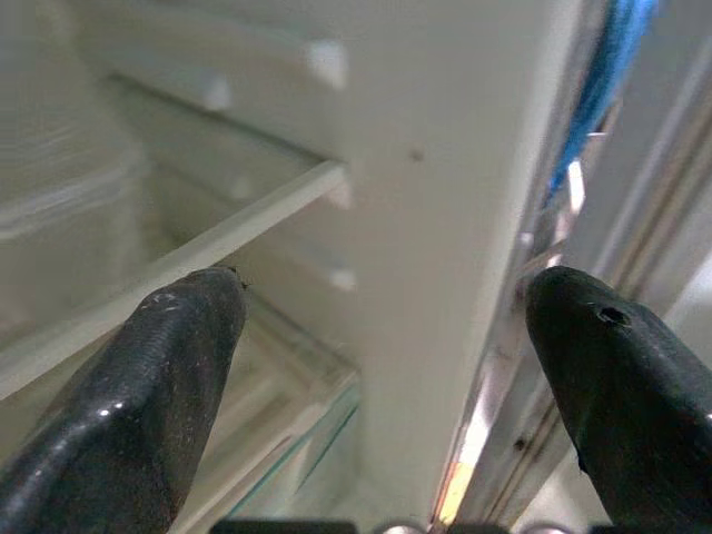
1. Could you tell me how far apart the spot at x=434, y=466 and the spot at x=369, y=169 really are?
Around 246 mm
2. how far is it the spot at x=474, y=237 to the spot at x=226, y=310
Around 122 mm
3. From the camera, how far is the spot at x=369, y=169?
Around 196 mm
